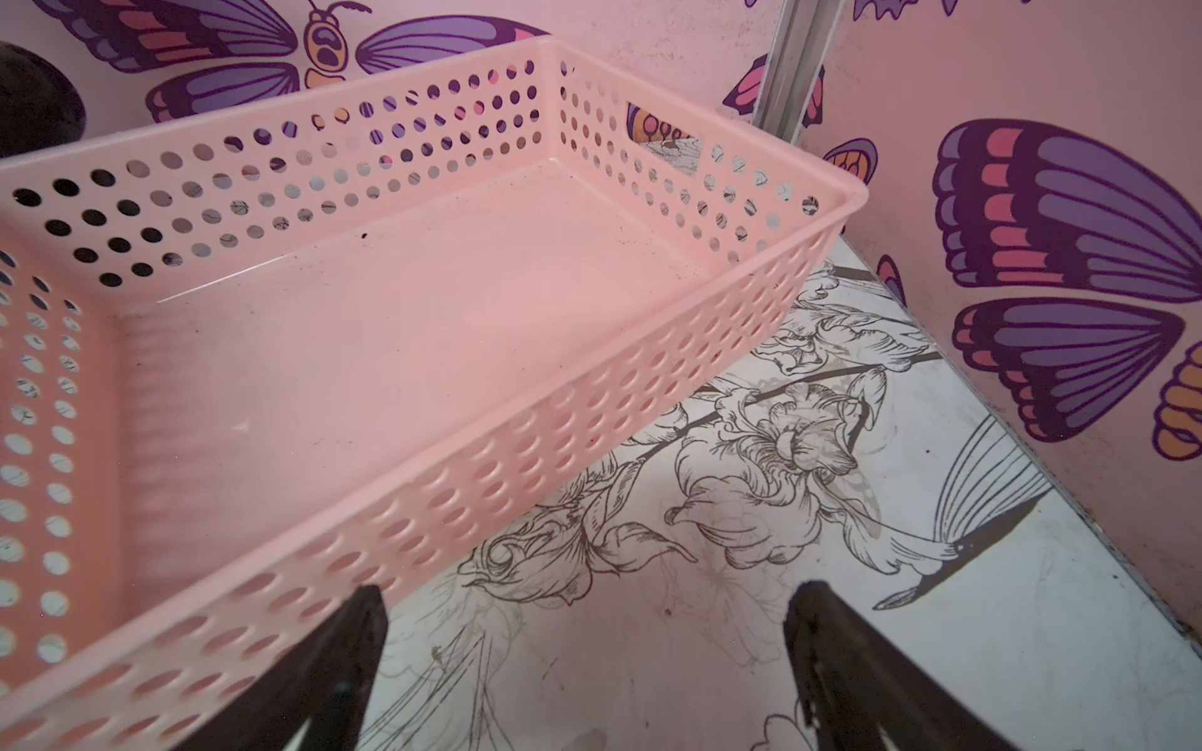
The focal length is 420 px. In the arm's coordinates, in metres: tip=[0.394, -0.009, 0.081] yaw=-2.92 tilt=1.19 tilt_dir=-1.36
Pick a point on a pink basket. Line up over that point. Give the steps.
Pink basket: at (357, 301)
Spot straight below the gripper: (589, 667)
Offset right in the image ≈ -0.145 m
Offset up in the image ≈ 0.175 m
Image right, in the arm's axes = (cos(yaw), sin(yaw)) = (cos(-2.92), sin(-2.92)) = (-0.976, -0.220)
Image up, in the arm's axes = (-sin(yaw), cos(yaw)) = (0.220, -0.976)
Move = offset right * image right + offset up * image up = -0.145 * (-0.976, -0.220) + 0.175 * (0.220, -0.976) = (0.180, -0.139) m
Target = tip + move = (0.394, -0.009) + (0.180, -0.139) = (0.574, -0.148) m
Distance to move = sqrt(0.180^2 + (-0.139)^2) = 0.227 m
Lined up already (within 0.02 m)? 0.227 >= 0.02, so no
